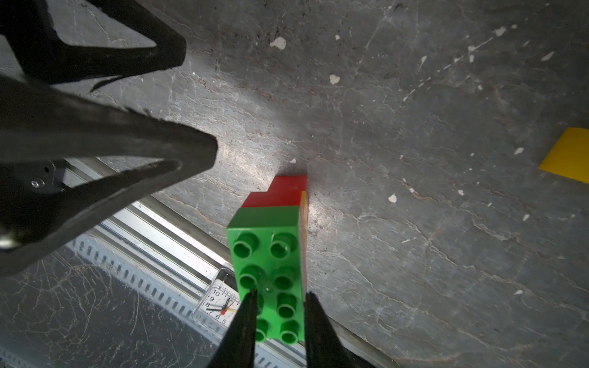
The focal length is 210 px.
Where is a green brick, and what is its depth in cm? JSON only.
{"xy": [264, 238], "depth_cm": 9.0}
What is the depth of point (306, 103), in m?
0.176
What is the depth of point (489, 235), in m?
0.189
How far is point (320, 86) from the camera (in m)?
0.170
